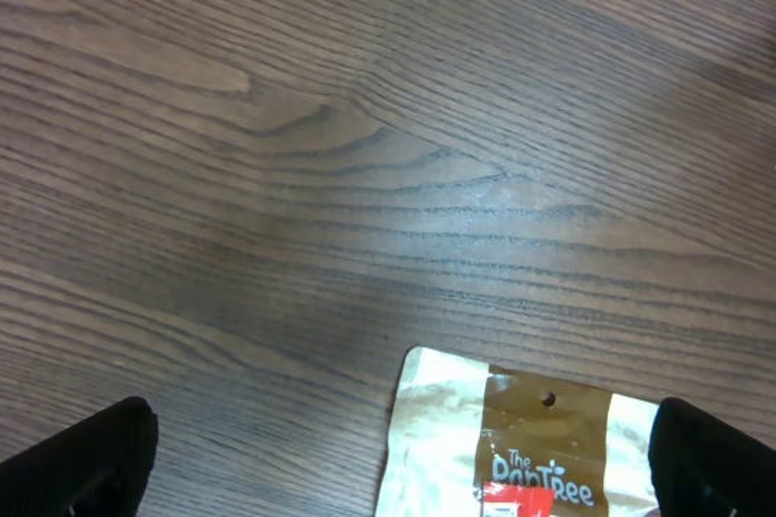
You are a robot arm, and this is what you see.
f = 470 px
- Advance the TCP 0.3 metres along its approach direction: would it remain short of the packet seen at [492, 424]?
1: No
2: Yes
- 1
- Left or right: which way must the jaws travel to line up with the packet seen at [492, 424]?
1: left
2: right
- 2
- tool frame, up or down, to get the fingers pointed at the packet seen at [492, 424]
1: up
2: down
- 2
